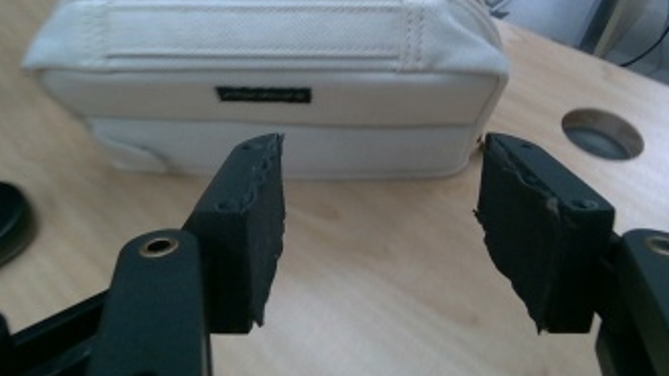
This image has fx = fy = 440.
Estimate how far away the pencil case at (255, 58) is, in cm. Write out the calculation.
Physical span ≈ 20.6 cm
Edges: (29, 49), (506, 68)
Apparent span = √((506 - 29)² + (68 - 49)²) = 477 px
Distance = focal length × physical span / apparent span = 440 × 20.6 / 477 = 19.0 cm
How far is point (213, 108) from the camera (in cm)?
20.6
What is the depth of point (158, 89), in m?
0.195
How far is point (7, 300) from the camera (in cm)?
19.8
